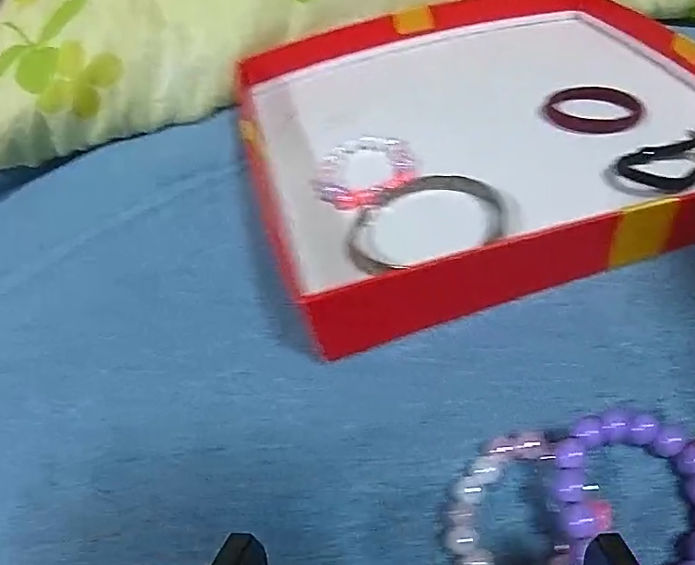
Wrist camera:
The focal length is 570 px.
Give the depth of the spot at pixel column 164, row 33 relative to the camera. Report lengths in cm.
Around 36.3 centimetres

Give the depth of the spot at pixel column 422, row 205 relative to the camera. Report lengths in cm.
Around 24.5 centimetres

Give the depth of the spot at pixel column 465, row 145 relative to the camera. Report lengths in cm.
Around 27.5 centimetres

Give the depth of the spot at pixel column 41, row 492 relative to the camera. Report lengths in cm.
Around 18.2 centimetres

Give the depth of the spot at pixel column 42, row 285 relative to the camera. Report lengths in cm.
Around 28.6 centimetres

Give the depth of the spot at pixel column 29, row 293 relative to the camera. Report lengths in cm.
Around 28.3 centimetres

